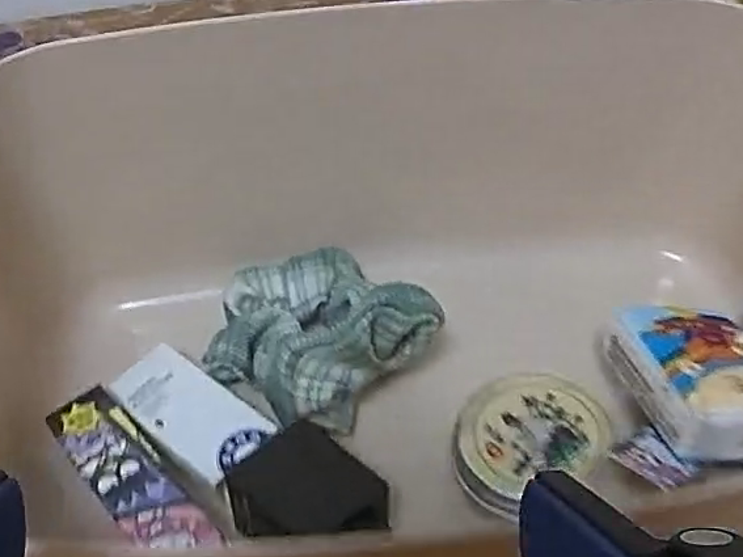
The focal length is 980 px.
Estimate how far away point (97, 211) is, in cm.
35.9
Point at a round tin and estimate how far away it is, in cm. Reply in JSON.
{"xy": [533, 431], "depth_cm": 30.5}
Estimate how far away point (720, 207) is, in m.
0.359
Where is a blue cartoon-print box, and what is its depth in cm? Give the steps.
Pixel: (134, 477)
Opposite edges: (101, 505), (166, 456)
Apparent size = √((166 − 101)² + (505 − 456)²) = 81 px
Actual size ≈ 2.6 cm
Depth = focal length × actual size / apparent size = 980 × 2.6 / 81 = 31.5 cm
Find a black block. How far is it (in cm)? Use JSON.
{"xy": [311, 484], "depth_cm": 28.5}
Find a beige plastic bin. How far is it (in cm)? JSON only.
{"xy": [409, 91], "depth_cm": 34.1}
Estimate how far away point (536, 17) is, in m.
0.325
